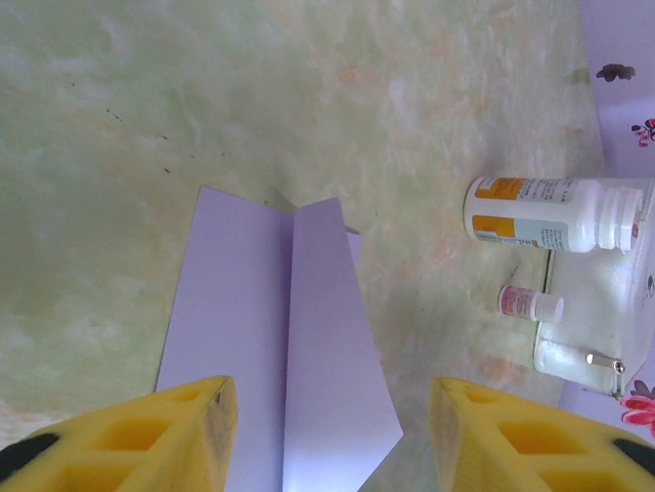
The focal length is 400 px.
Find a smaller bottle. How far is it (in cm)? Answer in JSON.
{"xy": [530, 304], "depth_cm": 36.7}
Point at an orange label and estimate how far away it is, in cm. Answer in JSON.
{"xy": [501, 189], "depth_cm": 29.4}
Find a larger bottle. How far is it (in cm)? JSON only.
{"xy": [576, 215], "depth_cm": 25.7}
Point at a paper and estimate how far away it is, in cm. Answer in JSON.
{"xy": [228, 328], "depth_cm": 17.0}
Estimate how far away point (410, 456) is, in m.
0.30
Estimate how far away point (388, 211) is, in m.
0.24
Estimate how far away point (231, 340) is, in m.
0.17
